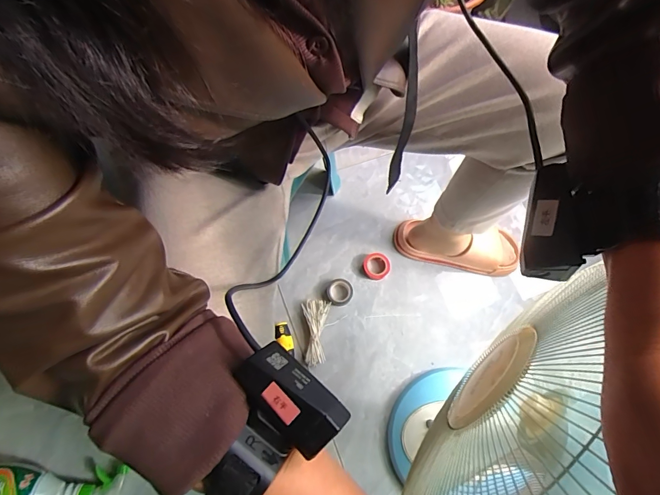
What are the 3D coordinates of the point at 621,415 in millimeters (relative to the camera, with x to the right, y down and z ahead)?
(147, 85, 190)

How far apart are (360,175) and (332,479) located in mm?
735

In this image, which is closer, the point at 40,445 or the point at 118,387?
the point at 118,387

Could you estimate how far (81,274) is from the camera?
0.20m

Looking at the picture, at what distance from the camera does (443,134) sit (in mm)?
483

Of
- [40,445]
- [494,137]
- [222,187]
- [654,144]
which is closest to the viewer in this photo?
[654,144]

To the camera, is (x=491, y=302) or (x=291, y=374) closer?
(x=291, y=374)

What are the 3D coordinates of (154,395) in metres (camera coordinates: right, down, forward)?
(-0.101, 0.086, 0.222)

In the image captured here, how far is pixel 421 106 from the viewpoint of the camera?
459 mm

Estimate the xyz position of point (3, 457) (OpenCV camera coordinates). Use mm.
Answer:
(-580, 373, 682)

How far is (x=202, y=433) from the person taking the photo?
22.3 cm

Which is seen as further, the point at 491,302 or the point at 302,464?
the point at 491,302

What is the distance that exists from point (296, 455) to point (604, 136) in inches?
10.45

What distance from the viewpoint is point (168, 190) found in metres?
0.37

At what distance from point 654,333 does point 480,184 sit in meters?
0.42

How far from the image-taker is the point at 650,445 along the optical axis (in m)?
0.18

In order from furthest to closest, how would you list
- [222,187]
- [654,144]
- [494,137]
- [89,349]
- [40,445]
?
1. [40,445]
2. [494,137]
3. [222,187]
4. [89,349]
5. [654,144]

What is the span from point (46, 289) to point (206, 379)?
0.326ft

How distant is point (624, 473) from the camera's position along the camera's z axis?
0.18 m

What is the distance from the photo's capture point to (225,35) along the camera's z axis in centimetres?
19.2

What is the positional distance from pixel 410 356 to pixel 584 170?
0.60 metres

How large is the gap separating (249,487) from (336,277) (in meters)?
0.59

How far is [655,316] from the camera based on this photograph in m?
0.18
